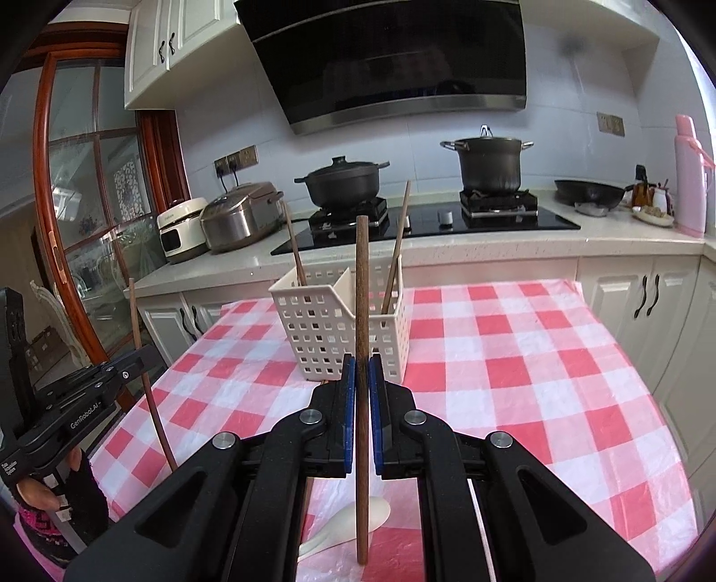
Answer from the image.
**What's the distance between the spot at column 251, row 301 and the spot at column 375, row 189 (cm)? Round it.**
Roughly 48 centimetres.

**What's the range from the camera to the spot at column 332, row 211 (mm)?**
Roughly 797 millimetres.

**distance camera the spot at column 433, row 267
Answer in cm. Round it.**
Roughly 55 centimetres.

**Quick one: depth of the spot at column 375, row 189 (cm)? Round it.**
Roughly 79 centimetres.

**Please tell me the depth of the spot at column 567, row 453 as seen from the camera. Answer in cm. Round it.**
Roughly 18 centimetres.

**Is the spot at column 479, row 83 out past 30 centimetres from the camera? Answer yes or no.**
Yes.

